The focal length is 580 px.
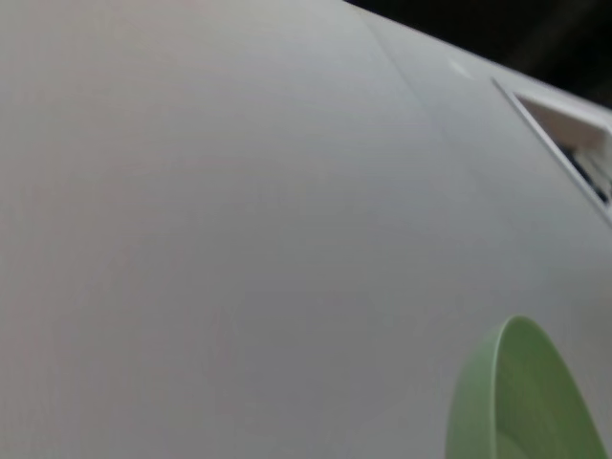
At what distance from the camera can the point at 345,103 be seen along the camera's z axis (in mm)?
567

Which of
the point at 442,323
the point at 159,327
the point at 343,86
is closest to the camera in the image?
the point at 159,327

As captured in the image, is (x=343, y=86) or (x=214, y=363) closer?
(x=214, y=363)

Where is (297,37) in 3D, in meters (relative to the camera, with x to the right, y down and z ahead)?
(-0.002, -0.203, 0.611)

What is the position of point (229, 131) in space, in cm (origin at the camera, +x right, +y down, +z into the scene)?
(-5.2, -7.5, 43.5)

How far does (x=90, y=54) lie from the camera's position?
1.344ft

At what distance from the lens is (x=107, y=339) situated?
0.28 meters

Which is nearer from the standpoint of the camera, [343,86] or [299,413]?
[299,413]

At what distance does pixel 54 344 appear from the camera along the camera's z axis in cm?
26.9

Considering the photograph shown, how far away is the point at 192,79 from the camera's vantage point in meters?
0.46

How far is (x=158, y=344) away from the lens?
0.969 ft

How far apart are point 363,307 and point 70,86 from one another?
238 mm

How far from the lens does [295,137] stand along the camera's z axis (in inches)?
18.80

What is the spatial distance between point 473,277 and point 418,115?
23.3 cm

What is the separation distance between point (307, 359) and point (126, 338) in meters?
0.10

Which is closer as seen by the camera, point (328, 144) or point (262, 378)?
point (262, 378)

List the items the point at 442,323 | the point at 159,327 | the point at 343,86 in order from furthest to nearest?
the point at 343,86, the point at 442,323, the point at 159,327

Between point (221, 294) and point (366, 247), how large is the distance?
0.453 feet

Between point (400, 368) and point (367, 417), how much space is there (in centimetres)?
4.9

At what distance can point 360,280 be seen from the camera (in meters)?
0.40

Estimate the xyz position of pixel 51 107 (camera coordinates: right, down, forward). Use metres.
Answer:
(-0.149, -0.075, 0.353)

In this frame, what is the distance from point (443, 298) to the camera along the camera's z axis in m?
0.44

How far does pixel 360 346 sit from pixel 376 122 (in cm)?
28.1
